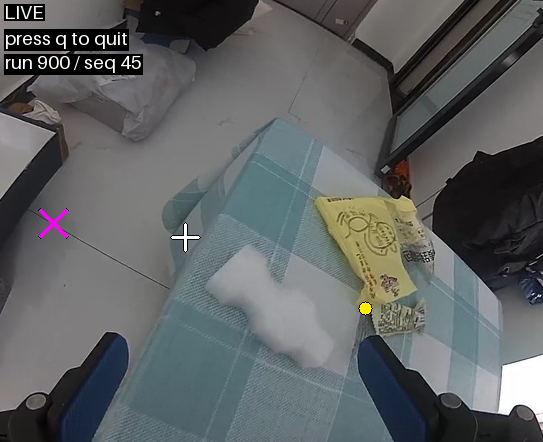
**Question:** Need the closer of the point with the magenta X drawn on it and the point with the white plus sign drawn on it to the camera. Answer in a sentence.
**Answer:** Pretty sure it's the point with the white plus sign drawn on it.

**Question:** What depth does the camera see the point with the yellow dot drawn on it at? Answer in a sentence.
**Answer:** It's about 234 millimetres away.

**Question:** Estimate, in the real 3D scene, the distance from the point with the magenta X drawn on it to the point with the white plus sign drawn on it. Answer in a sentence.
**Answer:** I get 345 millimetres.

